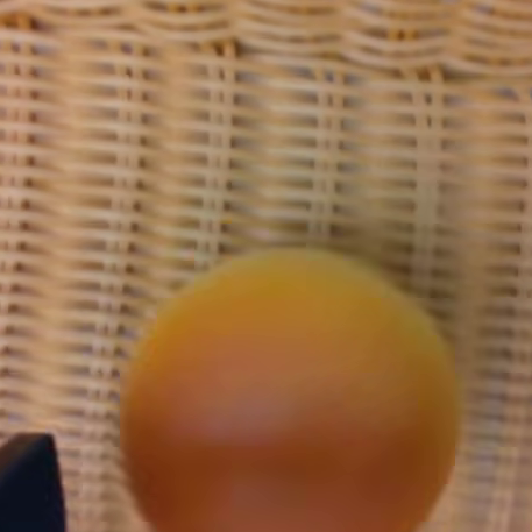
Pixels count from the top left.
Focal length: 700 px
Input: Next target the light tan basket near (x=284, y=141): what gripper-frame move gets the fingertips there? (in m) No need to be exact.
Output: Move 0.01m to the left, 0.04m up and 0.07m forward.
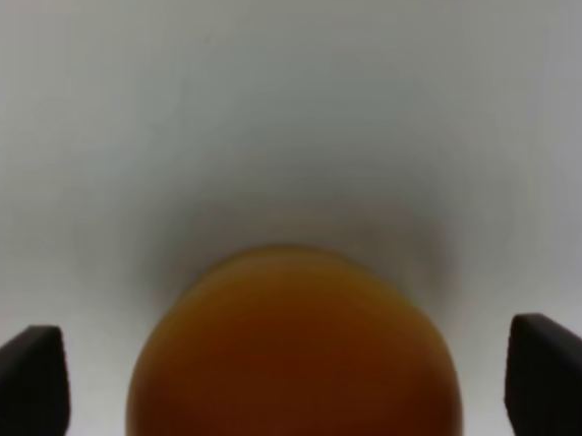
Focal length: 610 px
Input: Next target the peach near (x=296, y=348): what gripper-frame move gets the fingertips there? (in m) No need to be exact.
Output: Move 0.00m to the right, 0.01m up and 0.01m back.
